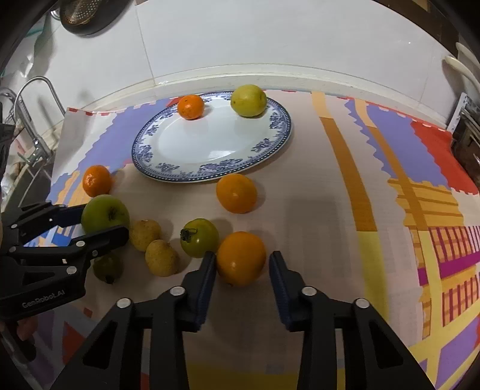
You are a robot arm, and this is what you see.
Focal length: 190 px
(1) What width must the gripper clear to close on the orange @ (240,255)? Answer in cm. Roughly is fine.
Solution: 3 cm
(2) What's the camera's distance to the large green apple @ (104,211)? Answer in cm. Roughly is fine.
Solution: 12 cm
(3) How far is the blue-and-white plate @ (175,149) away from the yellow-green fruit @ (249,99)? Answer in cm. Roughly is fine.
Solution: 11 cm
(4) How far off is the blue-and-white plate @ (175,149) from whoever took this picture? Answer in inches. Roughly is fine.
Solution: 8 in
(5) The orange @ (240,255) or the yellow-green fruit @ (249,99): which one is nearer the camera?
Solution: the orange
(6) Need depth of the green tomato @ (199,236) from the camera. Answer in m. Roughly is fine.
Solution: 0.12 m
